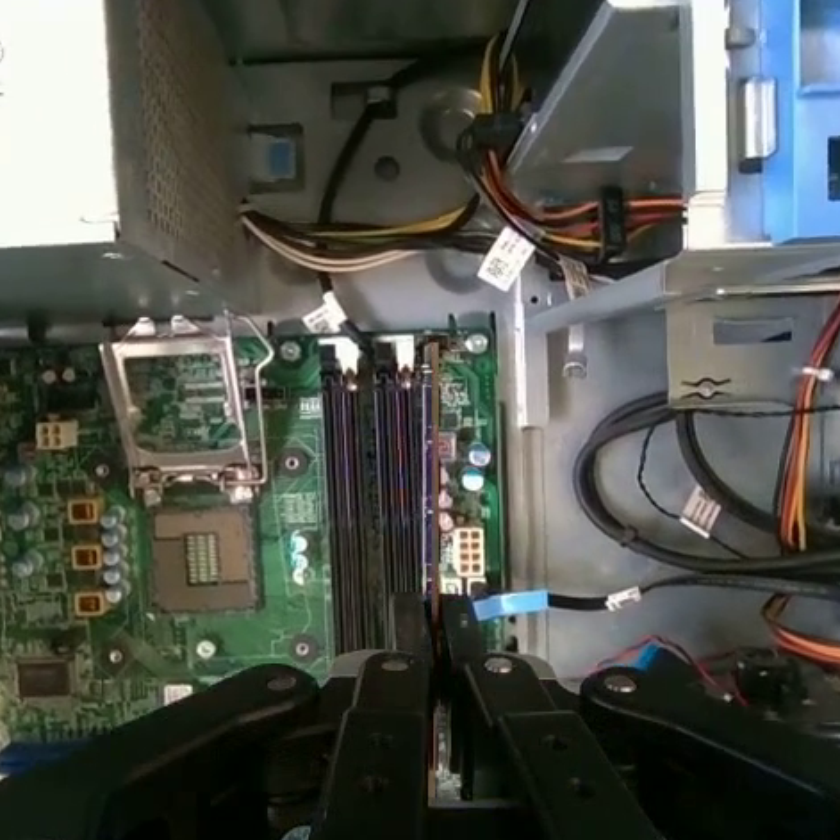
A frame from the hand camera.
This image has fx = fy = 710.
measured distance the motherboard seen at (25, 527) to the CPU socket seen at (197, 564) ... 3 inches
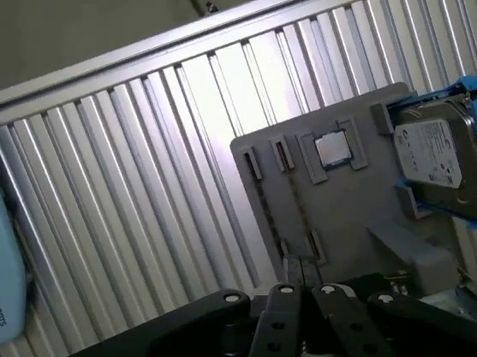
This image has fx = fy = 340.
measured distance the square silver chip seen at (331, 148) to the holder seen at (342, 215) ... 3 inches
